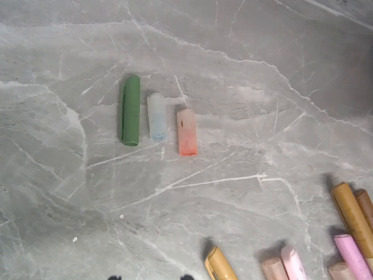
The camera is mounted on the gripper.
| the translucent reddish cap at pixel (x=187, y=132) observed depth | 0.21 metres |
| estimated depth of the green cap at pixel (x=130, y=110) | 0.21 metres |
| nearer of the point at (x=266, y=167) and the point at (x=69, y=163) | the point at (x=69, y=163) |
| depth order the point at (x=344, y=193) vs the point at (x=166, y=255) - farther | the point at (x=344, y=193) |
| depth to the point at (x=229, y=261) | 0.21 metres |
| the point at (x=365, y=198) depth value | 0.23 metres |
